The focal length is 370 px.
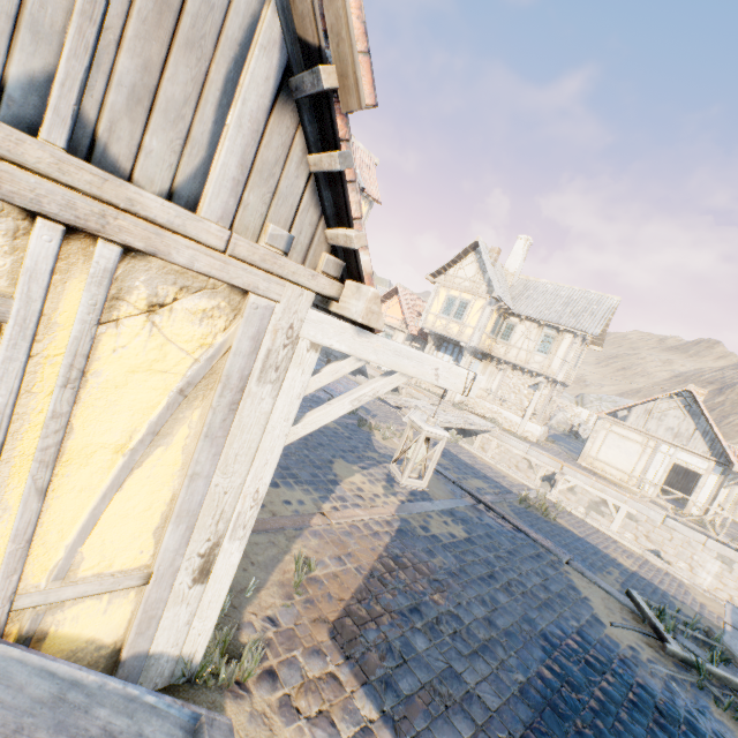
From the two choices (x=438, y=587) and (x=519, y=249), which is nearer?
(x=438, y=587)

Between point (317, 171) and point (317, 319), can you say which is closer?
point (317, 171)

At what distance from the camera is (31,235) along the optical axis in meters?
1.44

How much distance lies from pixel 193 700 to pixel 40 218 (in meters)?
3.20

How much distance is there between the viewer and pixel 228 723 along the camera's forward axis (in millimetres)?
2545

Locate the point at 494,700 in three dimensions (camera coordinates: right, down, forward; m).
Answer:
(1.23, 3.26, 3.62)

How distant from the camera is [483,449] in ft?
68.5

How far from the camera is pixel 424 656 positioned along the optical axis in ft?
12.5

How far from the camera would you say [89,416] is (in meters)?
1.78

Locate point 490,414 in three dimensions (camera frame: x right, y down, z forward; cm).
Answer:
(803, 301, 2436)

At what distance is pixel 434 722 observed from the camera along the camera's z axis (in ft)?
10.4

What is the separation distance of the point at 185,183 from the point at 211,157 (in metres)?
0.18

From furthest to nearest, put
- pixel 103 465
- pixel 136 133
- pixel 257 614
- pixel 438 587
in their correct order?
pixel 438 587
pixel 257 614
pixel 103 465
pixel 136 133

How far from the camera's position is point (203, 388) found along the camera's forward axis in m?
2.08

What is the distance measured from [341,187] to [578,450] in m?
30.8

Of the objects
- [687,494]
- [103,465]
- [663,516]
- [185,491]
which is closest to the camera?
[103,465]

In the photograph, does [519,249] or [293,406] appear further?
[519,249]

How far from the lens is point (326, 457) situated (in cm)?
782

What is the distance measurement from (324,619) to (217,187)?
3976mm

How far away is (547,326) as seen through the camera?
74.5ft

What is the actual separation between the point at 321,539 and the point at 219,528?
2.85m

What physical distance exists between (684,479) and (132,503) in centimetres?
3000

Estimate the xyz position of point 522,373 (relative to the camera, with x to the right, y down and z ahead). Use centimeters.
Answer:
(990, 26, 2373)
